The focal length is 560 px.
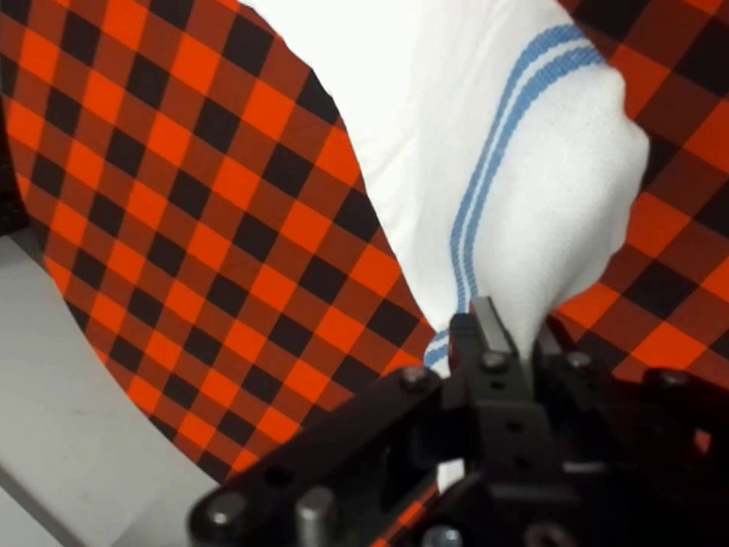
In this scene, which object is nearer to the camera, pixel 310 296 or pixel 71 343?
pixel 310 296

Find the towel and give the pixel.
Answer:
(442,130)

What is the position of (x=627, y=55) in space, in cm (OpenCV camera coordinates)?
(19.0, -15.7, 39.2)

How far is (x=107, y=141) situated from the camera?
1.952ft

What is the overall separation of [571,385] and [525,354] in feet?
0.08

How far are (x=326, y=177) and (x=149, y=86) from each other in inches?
7.81

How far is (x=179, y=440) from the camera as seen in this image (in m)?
0.72

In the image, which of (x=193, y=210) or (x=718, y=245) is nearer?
(x=718, y=245)

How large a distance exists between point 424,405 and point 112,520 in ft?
4.83

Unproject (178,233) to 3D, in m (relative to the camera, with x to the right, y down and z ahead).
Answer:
(-0.196, -0.042, 0.603)

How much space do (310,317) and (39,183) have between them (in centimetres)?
35.3

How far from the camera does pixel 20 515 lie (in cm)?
123.6

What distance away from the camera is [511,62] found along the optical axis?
0.17 metres

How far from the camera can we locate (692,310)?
43.5cm

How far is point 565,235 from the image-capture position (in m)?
0.16

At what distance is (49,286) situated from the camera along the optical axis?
5.415 ft

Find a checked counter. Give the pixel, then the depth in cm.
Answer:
[215, 250], 59.2 cm

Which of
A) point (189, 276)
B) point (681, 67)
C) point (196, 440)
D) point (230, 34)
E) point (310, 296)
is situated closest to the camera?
point (681, 67)

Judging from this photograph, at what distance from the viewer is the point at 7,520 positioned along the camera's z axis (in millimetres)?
1217
